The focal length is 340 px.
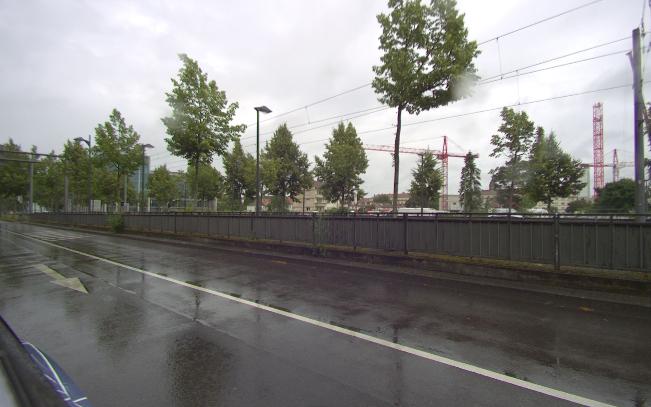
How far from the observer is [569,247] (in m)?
5.65

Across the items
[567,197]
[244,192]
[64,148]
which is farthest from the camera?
[244,192]

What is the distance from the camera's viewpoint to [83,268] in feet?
28.4

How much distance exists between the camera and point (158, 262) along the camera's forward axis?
16.2 metres

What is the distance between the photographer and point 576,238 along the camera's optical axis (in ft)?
18.3

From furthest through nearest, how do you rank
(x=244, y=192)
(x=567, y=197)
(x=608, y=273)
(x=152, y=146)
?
(x=244, y=192)
(x=567, y=197)
(x=152, y=146)
(x=608, y=273)

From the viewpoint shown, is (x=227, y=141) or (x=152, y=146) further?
(x=152, y=146)

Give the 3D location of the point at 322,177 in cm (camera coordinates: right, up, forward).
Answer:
(28, 271, 3748)

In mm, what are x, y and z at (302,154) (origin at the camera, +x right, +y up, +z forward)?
(-2383, 6270, 45999)

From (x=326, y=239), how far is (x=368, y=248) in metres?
1.16

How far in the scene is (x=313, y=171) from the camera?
45676 mm

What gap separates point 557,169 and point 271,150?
29791mm

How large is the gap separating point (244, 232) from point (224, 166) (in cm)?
4224

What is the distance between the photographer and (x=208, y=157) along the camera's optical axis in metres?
14.6

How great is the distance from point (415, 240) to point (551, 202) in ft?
79.0

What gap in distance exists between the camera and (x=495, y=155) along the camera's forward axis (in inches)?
695

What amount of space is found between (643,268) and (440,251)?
10.1 ft

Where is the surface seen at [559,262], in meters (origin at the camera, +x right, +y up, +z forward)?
(4.05, -0.99, 5.72)

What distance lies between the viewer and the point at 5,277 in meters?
7.36

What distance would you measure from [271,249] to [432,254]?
16.5 feet

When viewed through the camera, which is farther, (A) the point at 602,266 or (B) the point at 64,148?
(B) the point at 64,148

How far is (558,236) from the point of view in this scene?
5704 millimetres

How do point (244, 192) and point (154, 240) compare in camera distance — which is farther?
point (244, 192)
